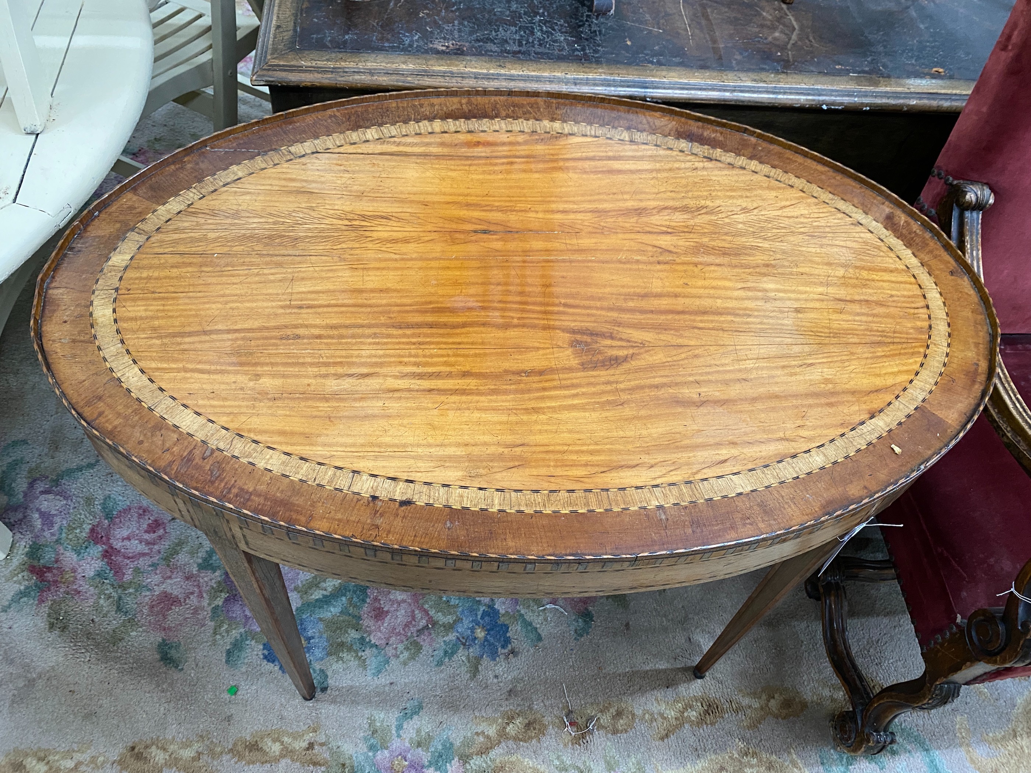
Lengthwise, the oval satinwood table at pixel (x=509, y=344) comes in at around 906 mm.
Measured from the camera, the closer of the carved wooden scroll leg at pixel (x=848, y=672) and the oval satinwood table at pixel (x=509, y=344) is the oval satinwood table.
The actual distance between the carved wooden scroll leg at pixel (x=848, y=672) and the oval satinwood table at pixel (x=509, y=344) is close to 636 mm.
